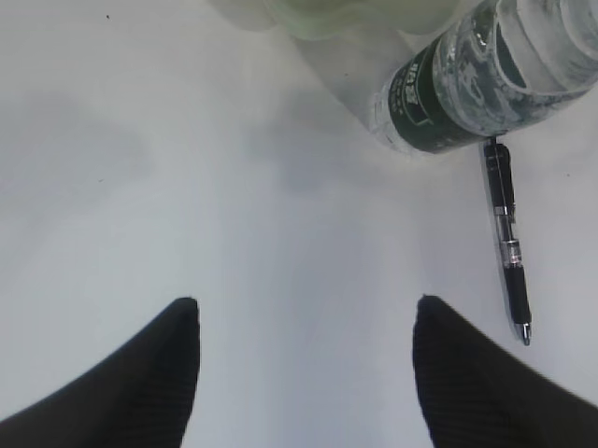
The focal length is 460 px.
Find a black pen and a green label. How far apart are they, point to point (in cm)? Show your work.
Black pen: pixel (497, 154), depth ≈ 31.0 cm
Green label: pixel (420, 119), depth ≈ 23.3 cm
Difference in the image plane ≈ 7.2 cm
Depth difference = 31.0 − 23.3 = 7.7 cm
Distance = √(difference in the image plane² + depth difference²) = √(7.2² + 7.7²) = 10.5 cm
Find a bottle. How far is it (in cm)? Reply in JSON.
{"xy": [514, 63], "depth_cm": 17.0}
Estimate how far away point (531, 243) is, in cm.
32.2
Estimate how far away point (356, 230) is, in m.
0.296
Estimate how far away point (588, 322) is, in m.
0.330
